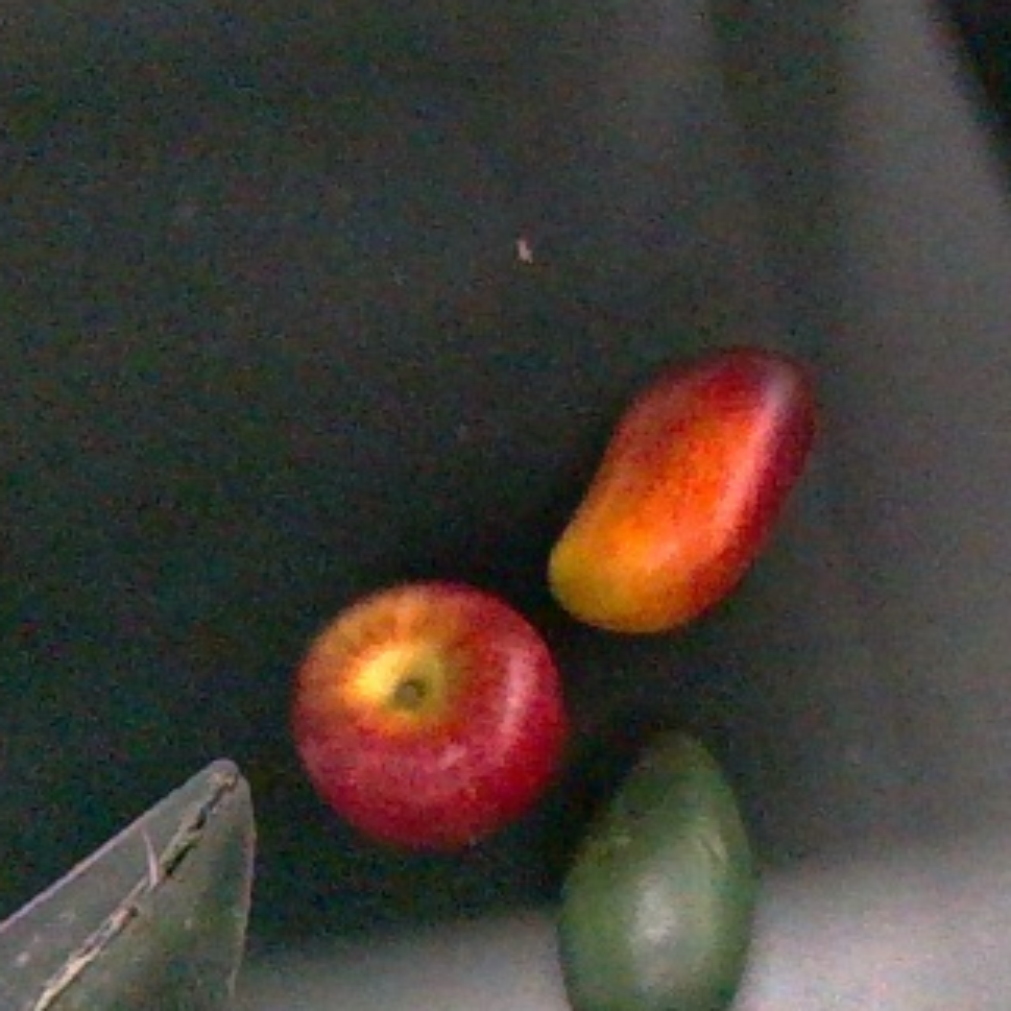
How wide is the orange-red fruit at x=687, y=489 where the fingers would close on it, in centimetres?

6.2 centimetres

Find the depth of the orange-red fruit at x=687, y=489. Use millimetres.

405 millimetres

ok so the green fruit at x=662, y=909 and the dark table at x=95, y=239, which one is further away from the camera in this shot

the dark table

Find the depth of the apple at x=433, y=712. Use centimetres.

35.5 centimetres

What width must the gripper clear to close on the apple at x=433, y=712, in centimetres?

7.9 centimetres

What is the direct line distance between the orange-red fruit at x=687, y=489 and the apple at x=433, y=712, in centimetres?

11.0 centimetres

